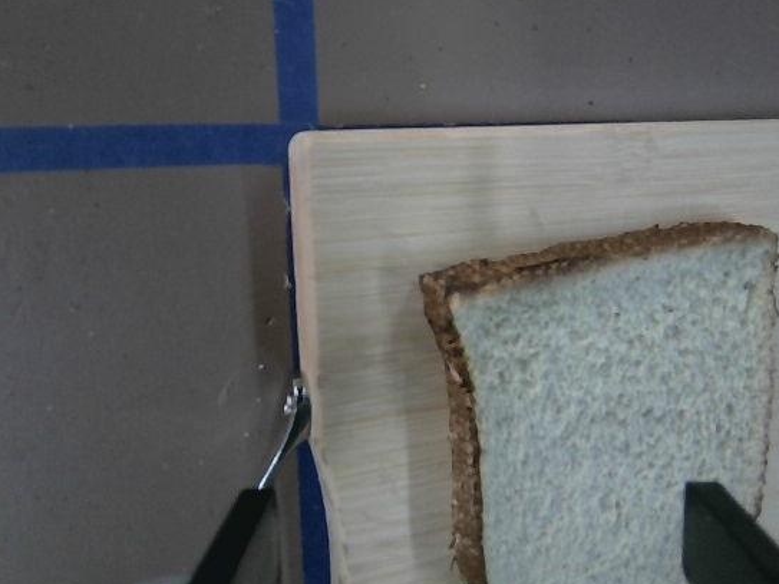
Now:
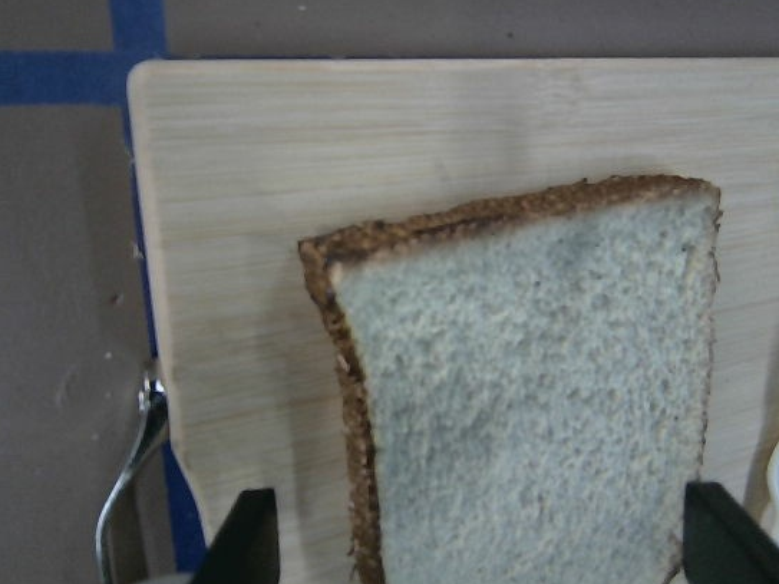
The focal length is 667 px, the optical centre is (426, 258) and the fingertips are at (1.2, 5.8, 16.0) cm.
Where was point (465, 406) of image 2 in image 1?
[555, 419]
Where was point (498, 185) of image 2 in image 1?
[582, 230]
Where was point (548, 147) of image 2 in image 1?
[625, 197]
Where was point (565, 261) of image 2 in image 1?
[642, 296]
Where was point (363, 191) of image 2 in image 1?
[472, 234]
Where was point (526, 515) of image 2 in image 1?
[605, 519]
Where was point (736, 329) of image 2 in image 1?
out of view
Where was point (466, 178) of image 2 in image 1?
[556, 224]
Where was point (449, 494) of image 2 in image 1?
[540, 495]
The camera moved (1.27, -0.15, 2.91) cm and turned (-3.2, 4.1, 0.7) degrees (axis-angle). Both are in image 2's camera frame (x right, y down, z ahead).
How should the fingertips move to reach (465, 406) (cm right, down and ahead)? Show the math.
Match in image 1: (555, 419)
Lens distortion: small
Corrected for the turn = (555, 419) rotated by (3.2, -4.1, -0.7) degrees = (507, 377)
Shift in x = 507 - 465 = 42 px
Pixels from centre = 507 - 426 = 81 px
Depth = (focal length * move right - pixels from centre * move ahead) / shift = (667 * 1.27 - 81 * 2.91) / 42 = (847.09 - 235.71) / 42 = 611.38 / 42 = 14.6 cm
Right of the camera = (x - centre x) * depth / focal length = (465 - 426) * 14.6 / 667 = 0.9 cm
Down from the camera = (y - centre y) * depth / focal length = (406 - 258) * 14.6 / 667 = 3.2 cm
Offset = (right, down, depth) - fingertips = (0.9, 3.2, 14.6) - (1.2, 5.8, 16.0) = (-0.3, -2.6, -1.4) cm
Is that point where the fingertips would close? no
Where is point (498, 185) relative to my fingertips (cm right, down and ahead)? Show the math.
Match in image 1: (582, 230)
Lens distortion: small
Corrected for the turn = (582, 230) rotated by (3.2, -4.1, -0.7) degrees = (532, 192)
Shift in x = 532 - 498 = 34 px
Pixels from centre = 532 - 426 = 106 px
Depth = (focal length * move right - pixels from centre * move ahead) / shift = (667 * 1.27 - 106 * 2.91) / 34 = (847.09 - 308.46) / 34 = 538.63 / 34 = 15.8 cm
Right of the camera = (x - centre x) * depth / focal length = (498 - 426) * 15.8 / 667 = 1.7 cm
Down from the camera = (y - centre y) * depth / focal length = (185 - 258) * 15.8 / 667 = -1.7 cm
Offset = (right, down, depth) - fingertips = (1.7, -1.7, 15.8) - (1.2, 5.8, 16.0) = (0.5, -7.5, -0.2) cm
Is that point where the fingertips would close? no
